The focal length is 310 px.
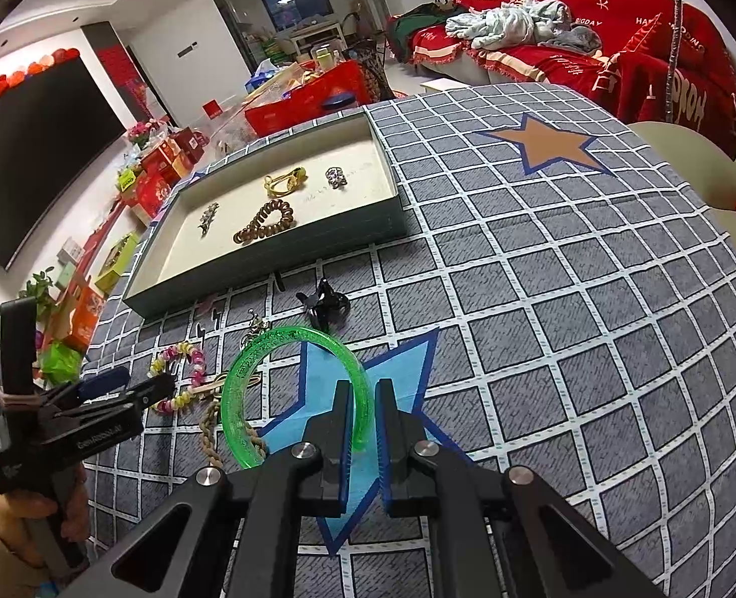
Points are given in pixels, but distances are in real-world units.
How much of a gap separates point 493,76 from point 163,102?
180.67 inches

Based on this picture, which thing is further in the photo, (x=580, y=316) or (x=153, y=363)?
(x=153, y=363)

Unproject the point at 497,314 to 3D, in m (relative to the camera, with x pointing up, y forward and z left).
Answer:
(-0.009, 0.175, -0.078)

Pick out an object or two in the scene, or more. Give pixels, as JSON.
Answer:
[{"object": "green bangle", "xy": [288, 392]}]

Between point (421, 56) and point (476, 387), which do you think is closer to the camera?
point (476, 387)

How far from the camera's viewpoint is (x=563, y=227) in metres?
0.198

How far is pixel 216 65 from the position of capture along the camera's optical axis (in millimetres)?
3137

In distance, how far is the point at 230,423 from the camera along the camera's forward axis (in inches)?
4.79

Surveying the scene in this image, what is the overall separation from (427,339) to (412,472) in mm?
114

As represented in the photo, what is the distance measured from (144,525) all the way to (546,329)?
196 mm

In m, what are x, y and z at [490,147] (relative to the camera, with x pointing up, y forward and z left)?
(0.162, 0.283, -0.130)

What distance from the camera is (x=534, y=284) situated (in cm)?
18.0

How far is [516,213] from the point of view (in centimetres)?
21.8

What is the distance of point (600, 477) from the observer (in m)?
0.103

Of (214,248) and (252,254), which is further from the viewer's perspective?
(214,248)

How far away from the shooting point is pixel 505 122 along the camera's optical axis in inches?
12.31

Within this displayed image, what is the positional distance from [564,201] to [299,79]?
105.6 centimetres

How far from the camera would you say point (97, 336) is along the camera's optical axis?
0.964ft
